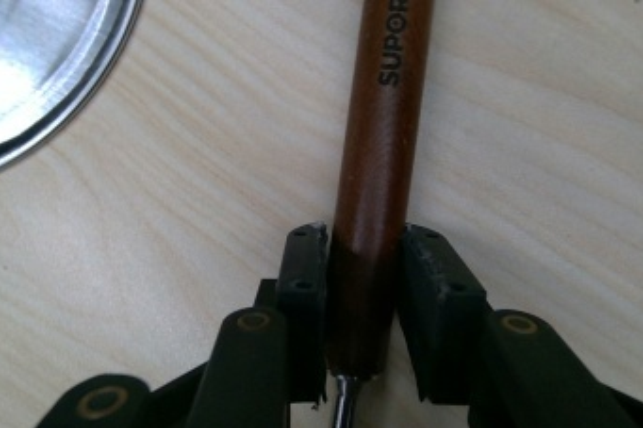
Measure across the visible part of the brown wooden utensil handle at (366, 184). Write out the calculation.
Real size ~ 1.4 cm
Opposite edges: (340, 181), (408, 190)
Apparent size = sqrt((408 - 340)**2 + (190 - 181)**2) = 69 px
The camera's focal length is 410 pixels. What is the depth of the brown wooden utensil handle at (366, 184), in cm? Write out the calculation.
Distance = focal length * real size / apparent size = 410 * 1.4 / 69 = 8.3 cm
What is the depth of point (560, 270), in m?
0.110
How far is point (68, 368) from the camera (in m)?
0.116
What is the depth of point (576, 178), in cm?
11.1
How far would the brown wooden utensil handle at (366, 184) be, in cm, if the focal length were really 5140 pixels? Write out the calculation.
Distance = focal length * real size / apparent size = 5140 * 1.4 / 69 = 104.3 cm
